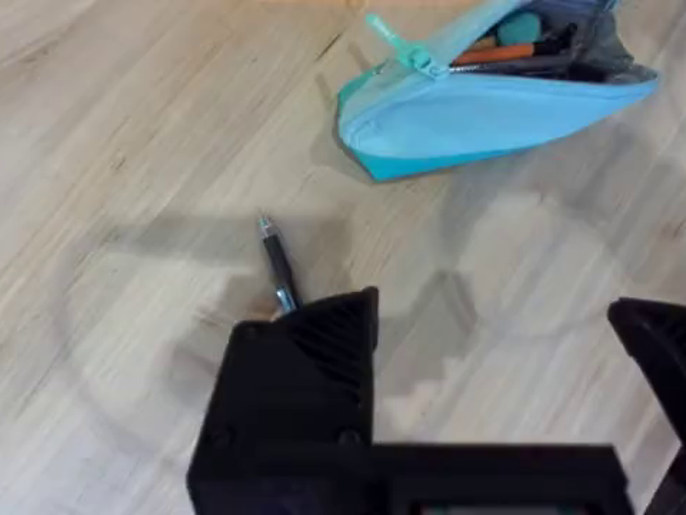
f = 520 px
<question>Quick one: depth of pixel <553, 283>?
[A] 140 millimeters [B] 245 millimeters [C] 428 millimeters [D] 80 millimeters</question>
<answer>[C] 428 millimeters</answer>
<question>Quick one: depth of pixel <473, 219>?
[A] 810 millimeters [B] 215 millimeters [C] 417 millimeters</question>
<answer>[C] 417 millimeters</answer>
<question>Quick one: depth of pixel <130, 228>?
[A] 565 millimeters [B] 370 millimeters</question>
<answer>[B] 370 millimeters</answer>
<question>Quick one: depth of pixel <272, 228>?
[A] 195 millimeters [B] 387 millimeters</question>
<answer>[B] 387 millimeters</answer>
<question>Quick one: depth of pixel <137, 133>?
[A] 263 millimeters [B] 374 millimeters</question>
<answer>[B] 374 millimeters</answer>
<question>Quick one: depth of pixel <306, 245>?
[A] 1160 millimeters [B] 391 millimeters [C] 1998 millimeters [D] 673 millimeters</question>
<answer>[B] 391 millimeters</answer>
